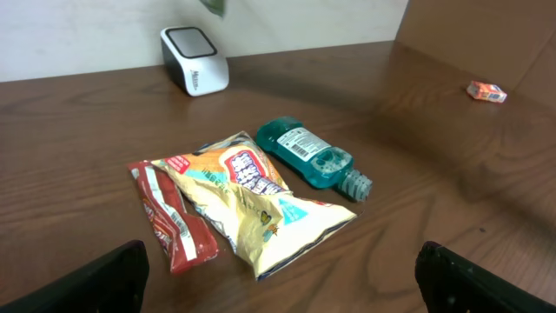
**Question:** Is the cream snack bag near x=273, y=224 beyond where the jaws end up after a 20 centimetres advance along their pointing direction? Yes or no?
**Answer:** no

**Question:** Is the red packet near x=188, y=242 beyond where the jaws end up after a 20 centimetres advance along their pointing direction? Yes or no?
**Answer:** no

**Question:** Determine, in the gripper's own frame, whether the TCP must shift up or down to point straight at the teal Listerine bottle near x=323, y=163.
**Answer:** down

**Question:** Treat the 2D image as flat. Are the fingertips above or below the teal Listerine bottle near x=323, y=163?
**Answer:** below

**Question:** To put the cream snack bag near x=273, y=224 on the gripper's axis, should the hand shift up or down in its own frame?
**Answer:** down

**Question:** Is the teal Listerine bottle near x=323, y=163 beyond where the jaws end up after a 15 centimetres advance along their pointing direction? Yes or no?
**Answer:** yes

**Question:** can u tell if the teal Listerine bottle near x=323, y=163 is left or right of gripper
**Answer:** right

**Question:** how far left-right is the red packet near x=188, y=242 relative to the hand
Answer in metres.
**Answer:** 0.083 to the left

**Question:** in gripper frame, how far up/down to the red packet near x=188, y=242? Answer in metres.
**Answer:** 0.110 down

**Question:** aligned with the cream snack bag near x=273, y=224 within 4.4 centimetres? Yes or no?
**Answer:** no

